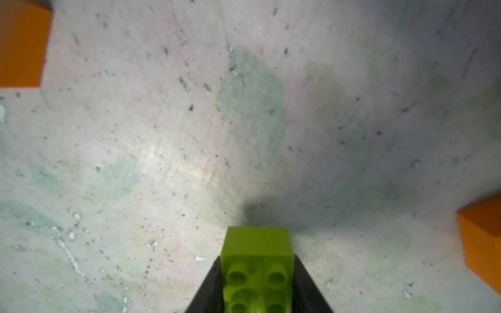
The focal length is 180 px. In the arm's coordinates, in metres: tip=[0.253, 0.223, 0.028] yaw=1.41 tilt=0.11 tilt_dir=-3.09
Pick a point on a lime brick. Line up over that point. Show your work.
Lime brick: at (257, 268)
Spot straight below the gripper: (254, 262)
Error right in the picture ≈ 0.001 m
Error up in the picture ≈ 0.011 m, after correcting for the viewing angle (in raw pixels, the point is below the landing spot)
Picture right, in the arm's axes = (cos(yaw), sin(yaw)) = (cos(1.41), sin(1.41)) = (0.160, 0.987)
Picture up, in the arm's axes = (-sin(yaw), cos(yaw)) = (-0.987, 0.160)
Move = error right × picture right + error up × picture up = 0.001 × (0.160, 0.987) + 0.011 × (-0.987, 0.160) = (-0.011, 0.003) m
Target = tip + move = (0.253, 0.223) + (-0.011, 0.003) = (0.242, 0.226) m
Length of the move = √((-0.011)² + 0.003²) = 0.011 m
Lined up to begin with (within 0.02 m)? 0.011 < 0.02, so yes
